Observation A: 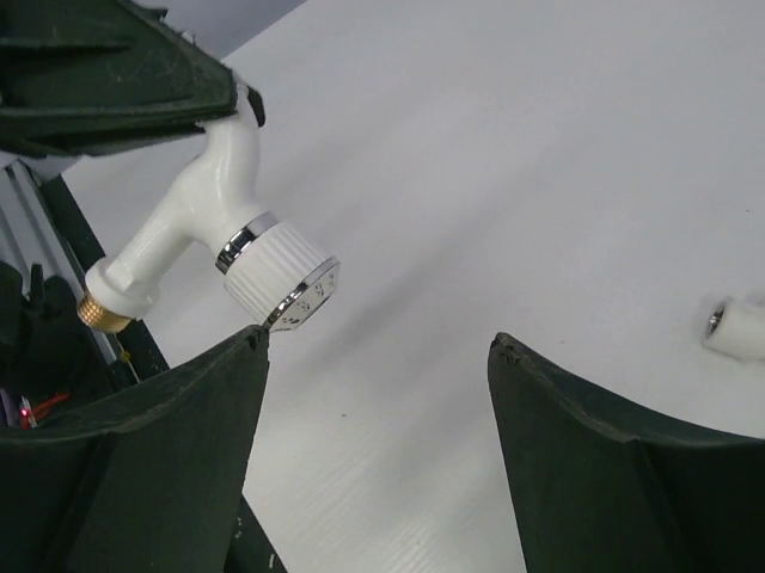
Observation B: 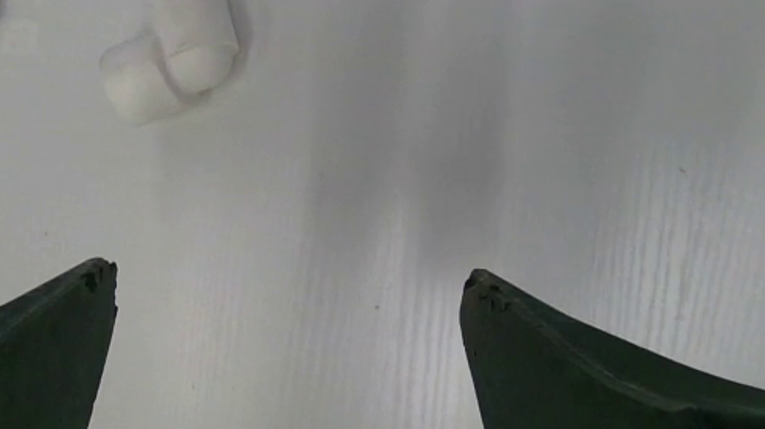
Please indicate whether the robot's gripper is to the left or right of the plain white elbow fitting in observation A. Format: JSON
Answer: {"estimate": "left"}
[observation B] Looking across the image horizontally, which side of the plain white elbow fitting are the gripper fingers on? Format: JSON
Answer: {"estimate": "right"}
